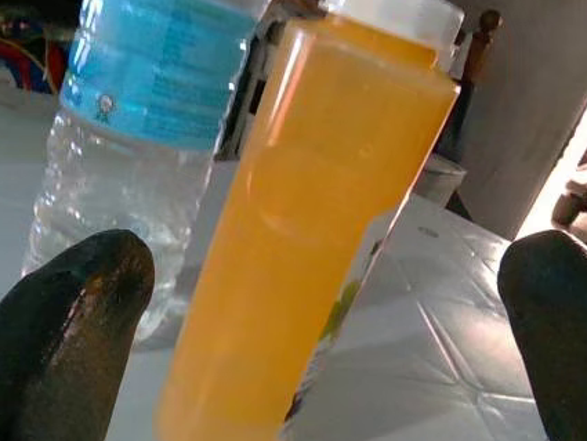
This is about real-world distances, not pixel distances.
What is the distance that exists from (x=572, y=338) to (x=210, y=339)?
0.411 feet

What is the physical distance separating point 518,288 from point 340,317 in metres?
0.091

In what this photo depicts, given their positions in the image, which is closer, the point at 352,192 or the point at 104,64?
the point at 352,192

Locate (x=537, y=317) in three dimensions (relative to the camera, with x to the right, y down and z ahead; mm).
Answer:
(38, 15, 87)

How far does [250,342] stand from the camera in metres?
0.176

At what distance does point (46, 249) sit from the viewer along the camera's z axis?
0.224m

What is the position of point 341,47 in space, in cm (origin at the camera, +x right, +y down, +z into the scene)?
(1.2, -4.4, 14.6)

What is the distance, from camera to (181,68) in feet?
0.636

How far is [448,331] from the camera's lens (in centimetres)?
37.3

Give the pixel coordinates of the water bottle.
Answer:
[152, 86]

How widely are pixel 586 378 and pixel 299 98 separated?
0.102 meters

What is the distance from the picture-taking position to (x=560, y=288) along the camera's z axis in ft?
0.273

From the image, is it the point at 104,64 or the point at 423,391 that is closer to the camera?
the point at 104,64

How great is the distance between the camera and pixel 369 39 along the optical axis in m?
0.147

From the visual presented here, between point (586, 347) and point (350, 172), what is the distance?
0.283 ft

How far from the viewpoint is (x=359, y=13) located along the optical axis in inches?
5.85

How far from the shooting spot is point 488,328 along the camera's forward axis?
0.399 metres

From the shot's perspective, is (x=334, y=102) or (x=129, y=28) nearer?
(x=334, y=102)
